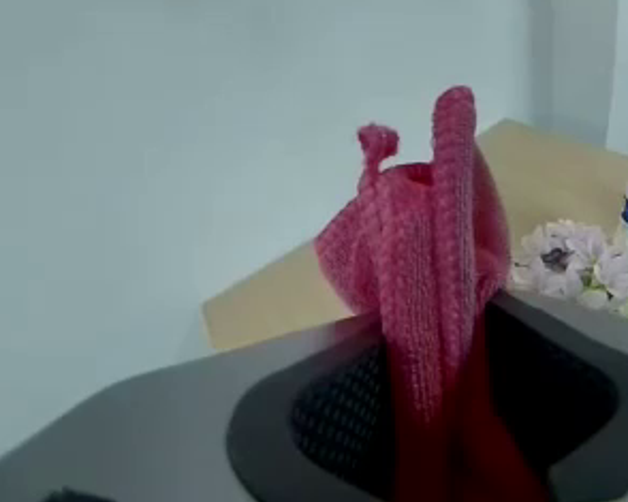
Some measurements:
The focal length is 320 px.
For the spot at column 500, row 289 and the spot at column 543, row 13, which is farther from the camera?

the spot at column 543, row 13

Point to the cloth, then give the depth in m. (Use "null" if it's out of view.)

column 426, row 236, 0.087 m

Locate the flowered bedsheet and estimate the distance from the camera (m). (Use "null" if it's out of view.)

null

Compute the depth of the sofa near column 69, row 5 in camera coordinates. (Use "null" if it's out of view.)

null

